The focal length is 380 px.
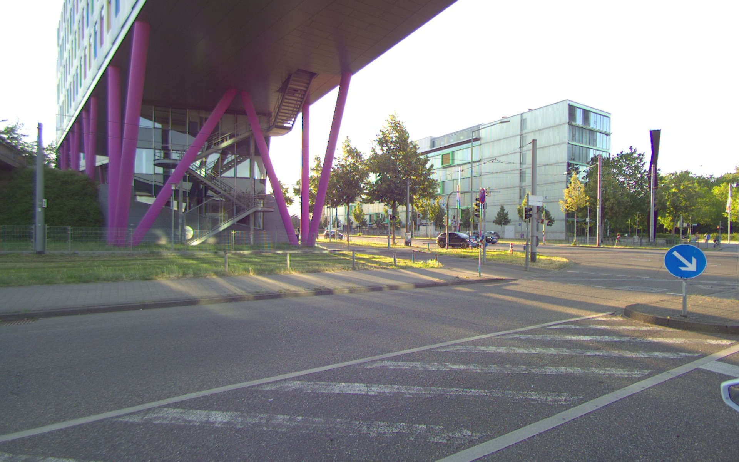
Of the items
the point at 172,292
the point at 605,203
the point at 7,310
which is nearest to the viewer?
the point at 7,310

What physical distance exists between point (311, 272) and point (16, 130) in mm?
61146

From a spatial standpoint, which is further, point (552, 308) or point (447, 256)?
point (447, 256)

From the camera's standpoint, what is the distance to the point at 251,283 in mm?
10326

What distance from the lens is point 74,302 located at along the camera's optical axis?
752cm

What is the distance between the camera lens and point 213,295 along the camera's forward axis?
876 cm

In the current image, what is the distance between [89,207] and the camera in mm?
29765

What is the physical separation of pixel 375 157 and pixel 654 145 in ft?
170

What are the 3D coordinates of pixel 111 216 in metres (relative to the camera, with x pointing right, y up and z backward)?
(-17.67, 1.10, -25.62)

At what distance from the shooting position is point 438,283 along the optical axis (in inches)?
473

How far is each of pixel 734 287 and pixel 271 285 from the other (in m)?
13.4

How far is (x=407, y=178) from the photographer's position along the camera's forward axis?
130 ft

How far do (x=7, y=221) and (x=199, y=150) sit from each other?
1341 centimetres

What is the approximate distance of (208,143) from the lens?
34252 millimetres

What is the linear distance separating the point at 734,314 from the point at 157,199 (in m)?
29.9

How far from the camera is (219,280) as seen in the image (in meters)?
10.7

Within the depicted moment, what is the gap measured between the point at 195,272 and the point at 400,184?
27.1 m

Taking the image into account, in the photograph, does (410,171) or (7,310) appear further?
(410,171)

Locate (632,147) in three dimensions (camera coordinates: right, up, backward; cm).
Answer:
(4620, 1464, -6716)

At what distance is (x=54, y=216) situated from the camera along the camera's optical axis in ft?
91.2

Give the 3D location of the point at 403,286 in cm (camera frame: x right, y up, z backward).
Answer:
(95, -152, -1139)

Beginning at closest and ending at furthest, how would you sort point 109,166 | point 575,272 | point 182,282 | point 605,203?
1. point 182,282
2. point 575,272
3. point 109,166
4. point 605,203

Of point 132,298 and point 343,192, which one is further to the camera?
point 343,192
